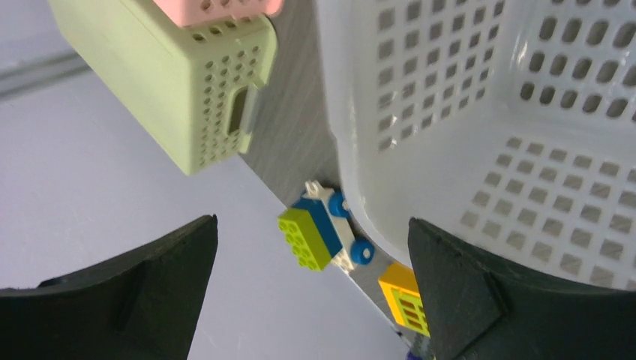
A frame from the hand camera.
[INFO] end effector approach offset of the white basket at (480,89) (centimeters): 7.6
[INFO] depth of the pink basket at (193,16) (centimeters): 22.1
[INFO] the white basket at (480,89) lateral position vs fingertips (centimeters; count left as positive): -9.5
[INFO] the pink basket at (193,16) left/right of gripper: left
